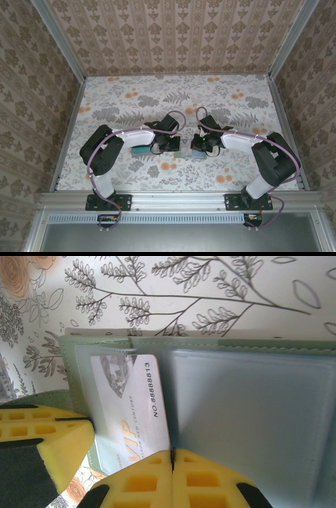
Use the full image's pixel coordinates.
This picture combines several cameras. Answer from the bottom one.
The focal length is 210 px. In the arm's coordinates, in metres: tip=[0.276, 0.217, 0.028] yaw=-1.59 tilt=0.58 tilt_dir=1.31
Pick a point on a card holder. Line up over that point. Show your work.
Card holder: at (247, 398)
Where the gripper would land: (181, 449)
Offset right in the image ≈ 0.027 m
Offset up in the image ≈ 0.033 m
Image right, in the arm's axes = (cos(yaw), sin(yaw)) = (cos(-1.59), sin(-1.59)) = (-0.019, -1.000)
Image up, in the arm's axes = (-sin(yaw), cos(yaw)) = (1.000, -0.019)
Move = offset right * image right + offset up * image up = 0.027 * (-0.019, -1.000) + 0.033 * (1.000, -0.019) = (0.032, -0.028) m
New position = tip + move = (0.276, 0.217) + (0.032, -0.028) = (0.308, 0.189) m
Length of the move = sqrt(0.032^2 + (-0.028)^2) = 0.043 m
Lined up already (within 0.02 m)? 0.043 >= 0.02, so no
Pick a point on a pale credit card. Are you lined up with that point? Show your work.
Pale credit card: at (134, 408)
Where the gripper would land: (181, 449)
Offset right in the image ≈ -0.024 m
Offset up in the image ≈ 0.020 m
Image right, in the arm's axes = (cos(yaw), sin(yaw)) = (cos(-1.59), sin(-1.59)) = (-0.019, -1.000)
Image up, in the arm's axes = (-sin(yaw), cos(yaw)) = (1.000, -0.019)
Move = offset right * image right + offset up * image up = -0.024 * (-0.019, -1.000) + 0.020 * (1.000, -0.019) = (0.020, 0.024) m
New position = tip + move = (0.276, 0.217) + (0.020, 0.024) = (0.296, 0.241) m
Length of the move = sqrt(0.020^2 + 0.024^2) = 0.031 m
Lined up (within 0.02 m)? 0.031 >= 0.02, so no
